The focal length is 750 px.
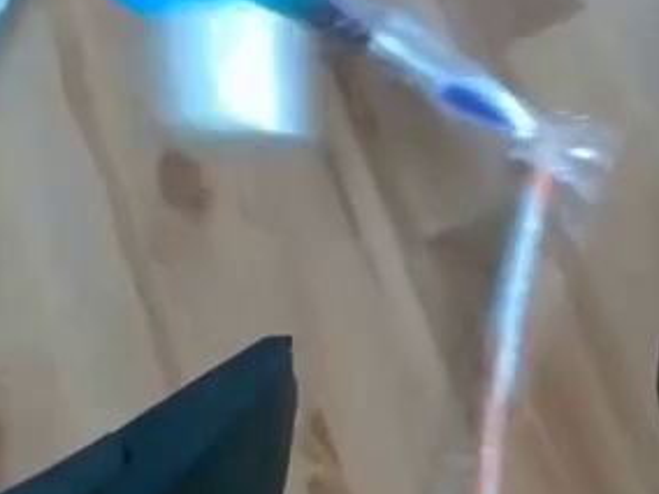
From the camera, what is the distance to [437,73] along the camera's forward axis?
0.815 ft

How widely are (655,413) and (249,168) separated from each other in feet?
0.515

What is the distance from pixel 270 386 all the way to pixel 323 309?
16.5cm

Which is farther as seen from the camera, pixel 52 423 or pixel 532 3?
pixel 52 423

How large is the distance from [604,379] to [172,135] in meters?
0.173

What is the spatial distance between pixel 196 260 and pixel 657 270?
0.156 meters

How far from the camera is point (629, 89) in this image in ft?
0.751

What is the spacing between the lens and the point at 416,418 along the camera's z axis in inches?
9.43

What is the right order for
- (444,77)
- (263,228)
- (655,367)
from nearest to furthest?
(655,367) < (444,77) < (263,228)

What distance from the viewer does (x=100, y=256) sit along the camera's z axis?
0.287 metres

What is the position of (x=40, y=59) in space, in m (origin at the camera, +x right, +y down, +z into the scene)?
(-0.112, -0.074, 0.307)

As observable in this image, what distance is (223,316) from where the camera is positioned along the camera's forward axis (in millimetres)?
267

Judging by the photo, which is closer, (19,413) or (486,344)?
(486,344)

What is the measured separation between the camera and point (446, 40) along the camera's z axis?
0.252 metres

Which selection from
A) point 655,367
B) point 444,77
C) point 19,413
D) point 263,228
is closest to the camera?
point 655,367

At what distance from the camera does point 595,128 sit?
0.758 feet

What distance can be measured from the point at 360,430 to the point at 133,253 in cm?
10.5

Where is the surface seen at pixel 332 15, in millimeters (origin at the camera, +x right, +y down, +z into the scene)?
(2, -80, 259)

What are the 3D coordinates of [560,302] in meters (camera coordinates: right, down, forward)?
(0.072, 0.017, 0.228)

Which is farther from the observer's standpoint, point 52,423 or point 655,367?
point 52,423

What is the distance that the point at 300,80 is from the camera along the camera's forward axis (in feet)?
0.880

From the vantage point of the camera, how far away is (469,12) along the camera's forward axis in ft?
0.821

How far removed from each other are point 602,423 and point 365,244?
9.4cm
